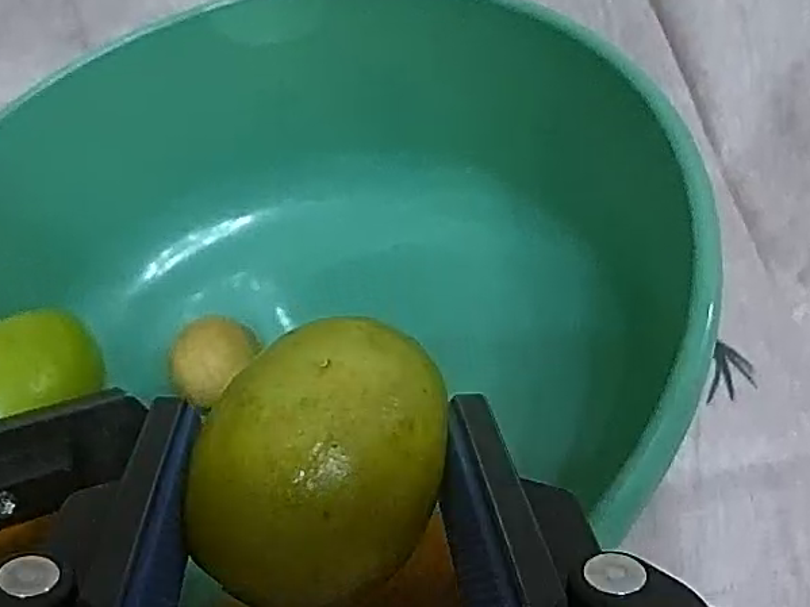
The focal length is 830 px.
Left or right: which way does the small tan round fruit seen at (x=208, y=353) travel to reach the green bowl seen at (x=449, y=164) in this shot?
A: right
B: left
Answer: A: right
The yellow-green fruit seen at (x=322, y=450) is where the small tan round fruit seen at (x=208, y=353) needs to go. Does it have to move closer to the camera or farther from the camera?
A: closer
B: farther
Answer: A: closer
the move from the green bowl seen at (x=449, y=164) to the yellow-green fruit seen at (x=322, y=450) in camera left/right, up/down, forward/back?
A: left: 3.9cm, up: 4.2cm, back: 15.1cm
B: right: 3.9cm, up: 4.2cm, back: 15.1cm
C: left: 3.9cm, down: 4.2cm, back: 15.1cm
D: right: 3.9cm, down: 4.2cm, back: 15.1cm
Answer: C: left: 3.9cm, down: 4.2cm, back: 15.1cm
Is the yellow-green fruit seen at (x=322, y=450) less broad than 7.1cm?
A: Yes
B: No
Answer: A: Yes
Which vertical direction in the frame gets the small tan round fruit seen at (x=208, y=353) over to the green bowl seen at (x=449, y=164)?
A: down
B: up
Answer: B: up
